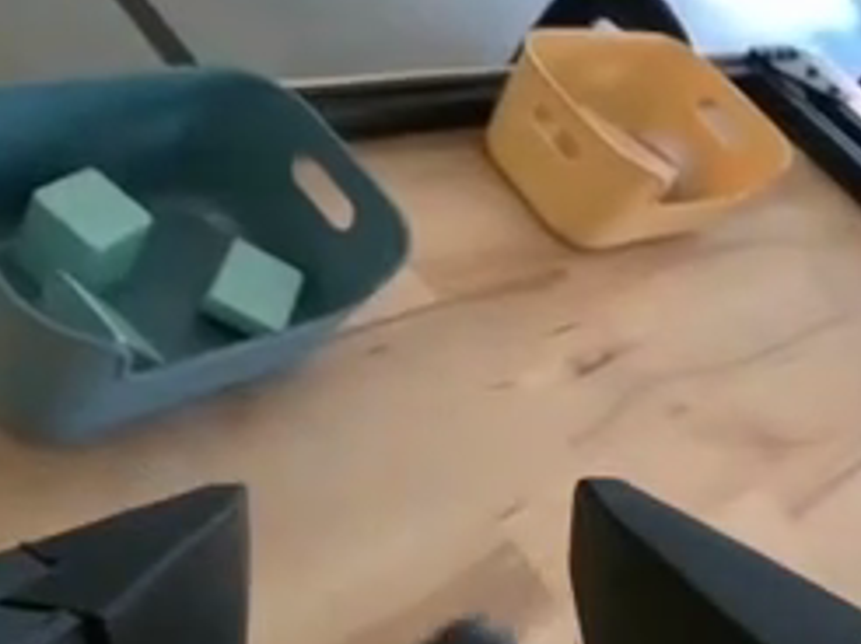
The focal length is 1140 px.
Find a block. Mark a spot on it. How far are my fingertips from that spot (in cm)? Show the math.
Where the fingertips would meet: at (410, 535), depth ≈ 11.0 cm
Block: at (78, 239), depth ≈ 36.4 cm
Forward = object depth − fingertip depth = 36.4 − 11.0 = 25.4 cm
Right of the fingertips ≈ -8.3 cm
Down from the fingertips ≈ -5.0 cm
Total distance = √(forward² + right² + down²) = √(25.4² + (-8.3)² + (-5.0)²) = 27.2 cm
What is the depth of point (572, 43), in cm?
56.8
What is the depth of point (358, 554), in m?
0.367
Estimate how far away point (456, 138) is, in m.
0.573
